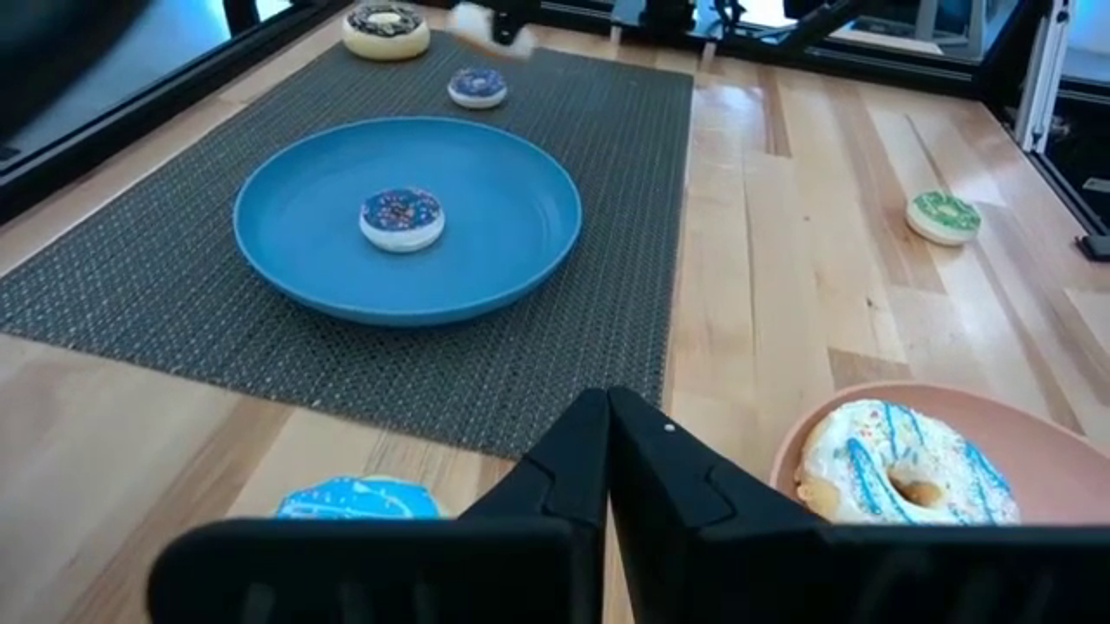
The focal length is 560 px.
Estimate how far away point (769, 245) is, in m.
0.41
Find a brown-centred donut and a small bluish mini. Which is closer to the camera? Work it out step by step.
Brown-centred donut: at (385, 30), depth ≈ 57.2 cm
Small bluish mini: at (477, 87), depth ≈ 51.9 cm
Compare the depths: 51.9 < 57.2
Closer: small bluish mini
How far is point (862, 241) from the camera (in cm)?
42.7
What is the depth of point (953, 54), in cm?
74.3
